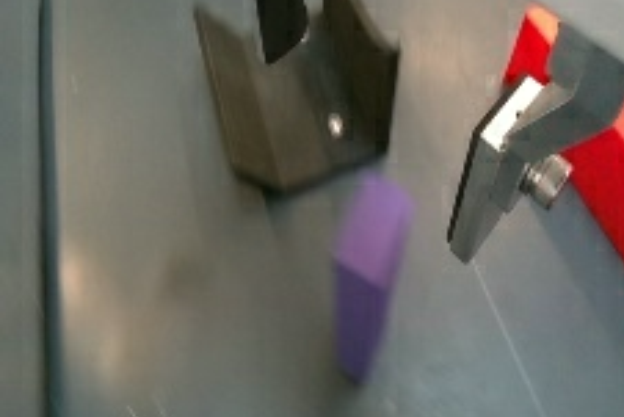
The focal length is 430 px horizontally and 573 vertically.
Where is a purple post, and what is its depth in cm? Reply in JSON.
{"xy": [371, 241], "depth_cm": 16.2}
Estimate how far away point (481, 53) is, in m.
0.345
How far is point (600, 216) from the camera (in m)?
0.280
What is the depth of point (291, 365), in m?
0.244
